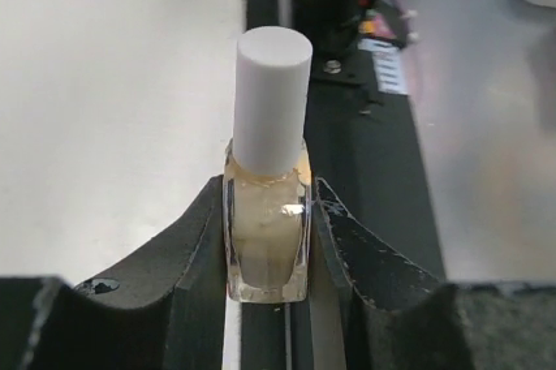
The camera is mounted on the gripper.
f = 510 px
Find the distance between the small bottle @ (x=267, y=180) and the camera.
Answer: Maybe 4.6 inches.
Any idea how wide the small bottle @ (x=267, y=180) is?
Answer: It measures about 0.8 inches.
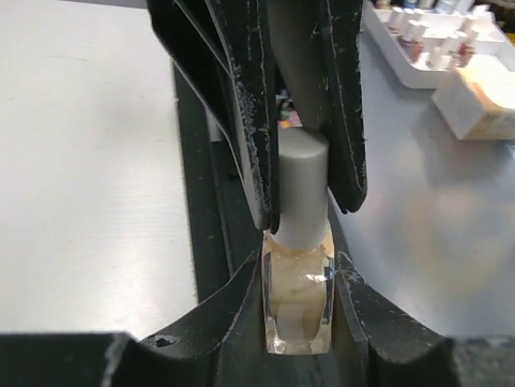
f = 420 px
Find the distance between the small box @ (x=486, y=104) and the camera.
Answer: Maybe 23.0 inches.
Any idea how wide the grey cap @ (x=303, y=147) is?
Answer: It measures about 0.5 inches.
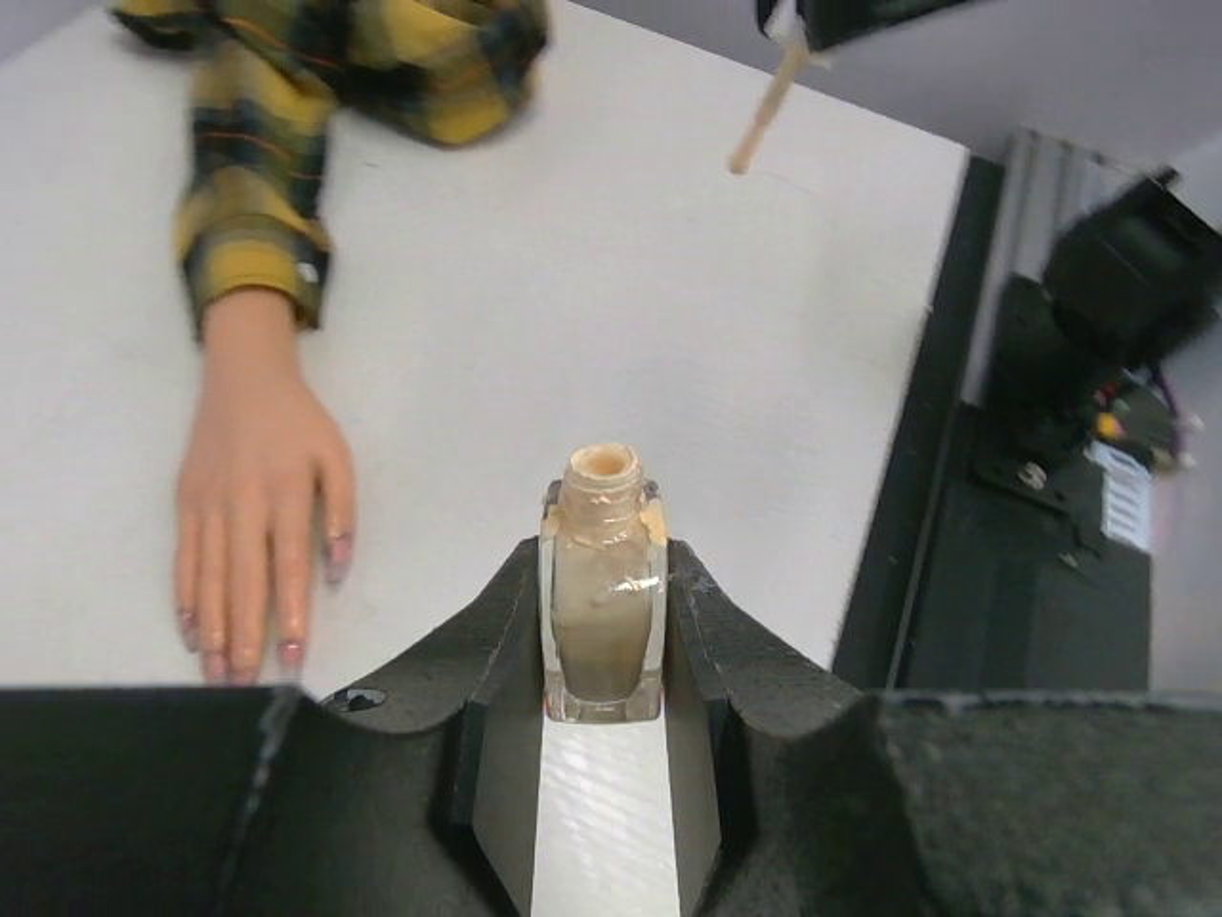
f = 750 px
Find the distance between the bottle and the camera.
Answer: Maybe 4.6 inches.
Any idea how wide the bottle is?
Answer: It measures about 0.8 inches.
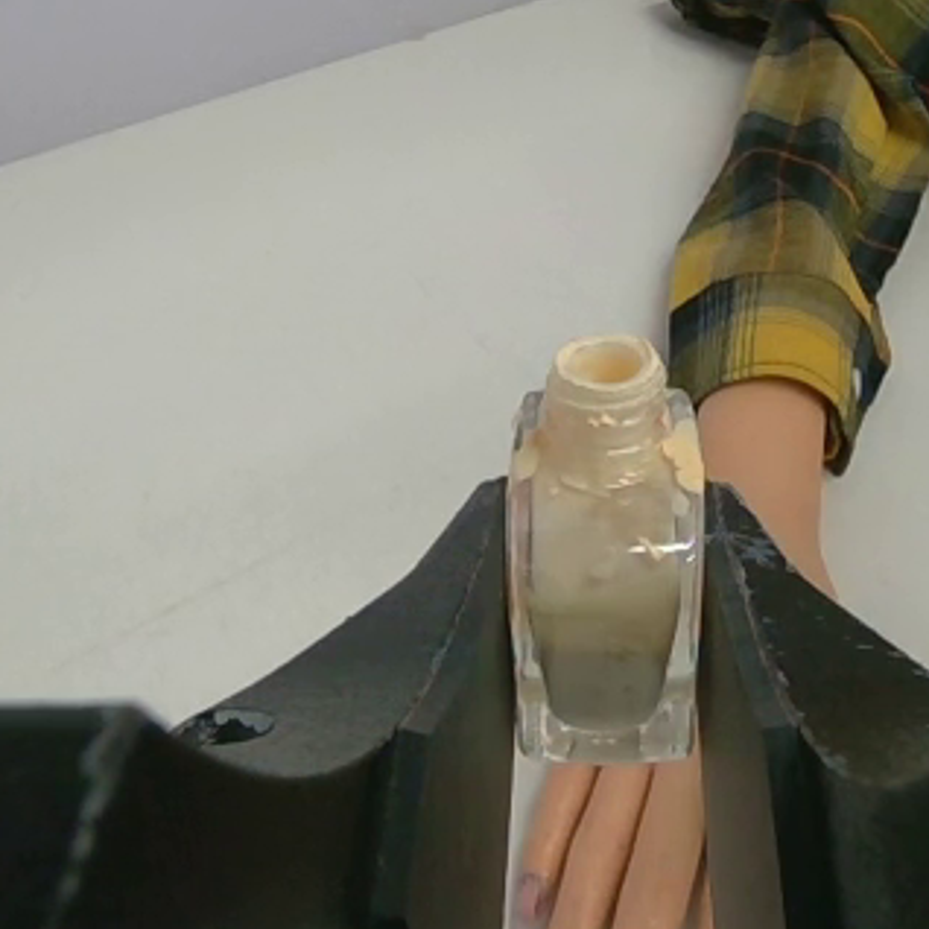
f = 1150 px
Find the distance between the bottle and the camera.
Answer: Maybe 4.6 inches.
